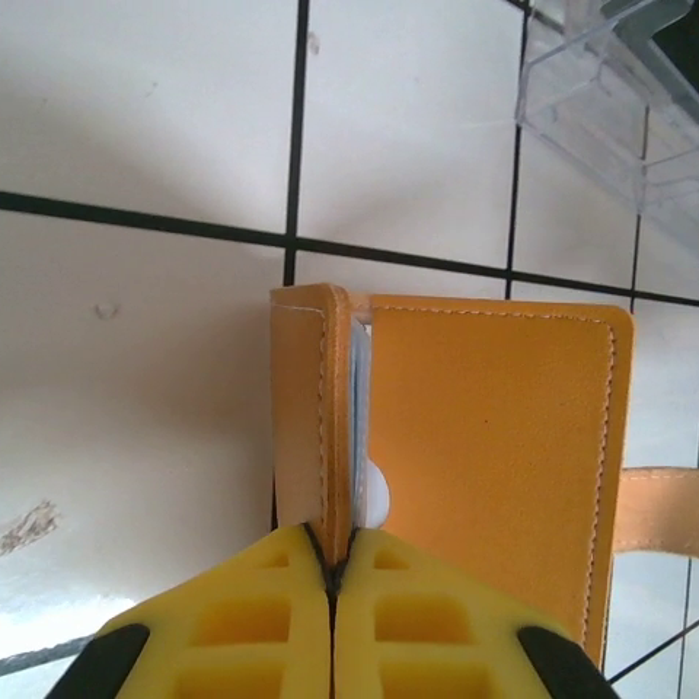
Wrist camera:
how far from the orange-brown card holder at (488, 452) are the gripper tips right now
Estimated at 46 mm.
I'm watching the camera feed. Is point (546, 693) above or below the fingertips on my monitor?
In the photo, point (546, 693) is below the fingertips.
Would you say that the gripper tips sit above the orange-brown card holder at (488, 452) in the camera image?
No.
